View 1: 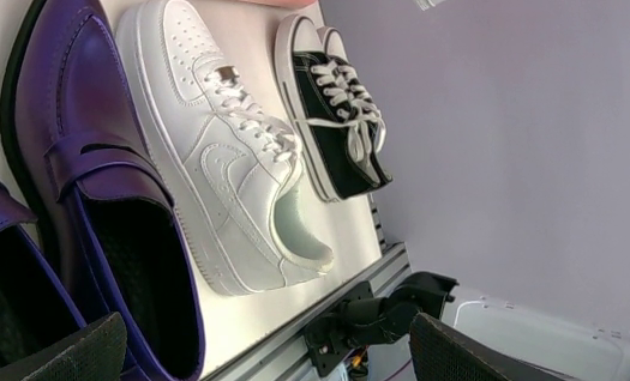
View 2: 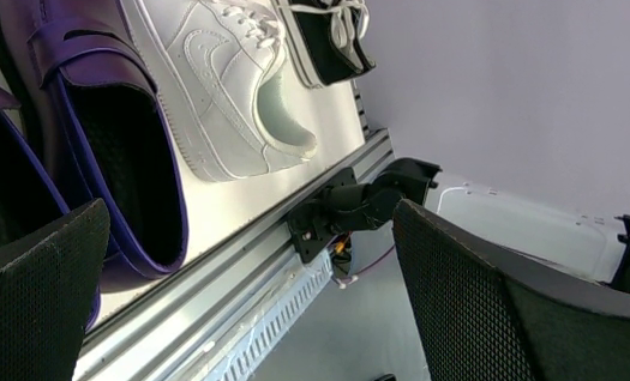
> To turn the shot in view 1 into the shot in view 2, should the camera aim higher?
no
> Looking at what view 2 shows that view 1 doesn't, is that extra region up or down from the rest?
down
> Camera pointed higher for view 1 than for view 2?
yes
